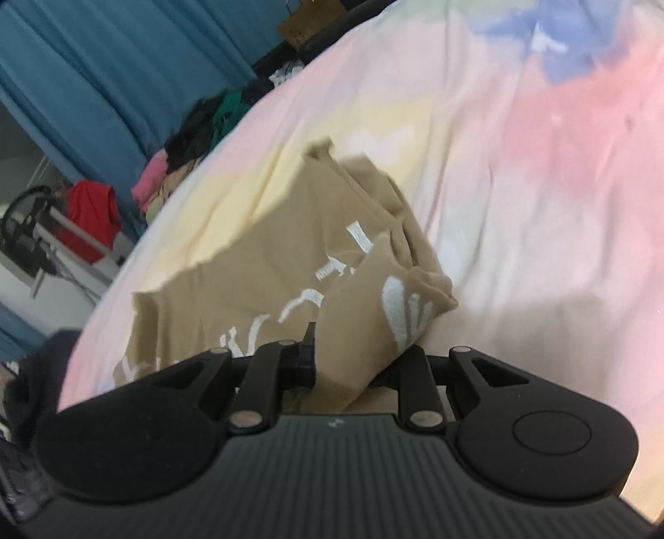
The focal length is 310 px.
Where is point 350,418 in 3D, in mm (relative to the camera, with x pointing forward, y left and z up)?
(58, -3, -34)

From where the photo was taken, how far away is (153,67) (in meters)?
1.029

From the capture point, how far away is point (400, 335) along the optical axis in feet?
0.282

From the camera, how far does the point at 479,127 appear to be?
189mm

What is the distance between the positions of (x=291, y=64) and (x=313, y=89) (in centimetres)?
112.1

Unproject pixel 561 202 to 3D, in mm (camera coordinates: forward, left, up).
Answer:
(130, -118, 29)

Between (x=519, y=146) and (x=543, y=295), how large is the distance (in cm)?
10.2

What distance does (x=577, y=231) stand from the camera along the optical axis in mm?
117

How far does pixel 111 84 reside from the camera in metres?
0.947

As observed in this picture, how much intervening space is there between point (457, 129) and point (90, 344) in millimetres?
583

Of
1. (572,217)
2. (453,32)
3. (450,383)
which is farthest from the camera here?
(453,32)

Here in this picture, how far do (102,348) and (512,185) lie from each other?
48.5 centimetres

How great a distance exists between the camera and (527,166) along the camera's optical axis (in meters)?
0.152

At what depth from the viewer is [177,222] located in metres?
0.350

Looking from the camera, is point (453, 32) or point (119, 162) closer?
point (453, 32)

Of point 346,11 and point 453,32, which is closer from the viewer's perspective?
point 453,32

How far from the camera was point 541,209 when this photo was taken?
13.6 centimetres

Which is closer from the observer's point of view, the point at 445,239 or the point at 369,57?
the point at 445,239

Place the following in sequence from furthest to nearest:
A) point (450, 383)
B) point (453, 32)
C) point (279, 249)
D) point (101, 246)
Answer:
point (101, 246) → point (453, 32) → point (279, 249) → point (450, 383)

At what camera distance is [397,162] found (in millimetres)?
218

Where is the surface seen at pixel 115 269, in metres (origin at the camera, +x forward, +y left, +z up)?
(1.030, 0.916, -0.045)

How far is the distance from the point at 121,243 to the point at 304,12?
129.6 cm

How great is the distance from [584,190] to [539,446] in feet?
0.469
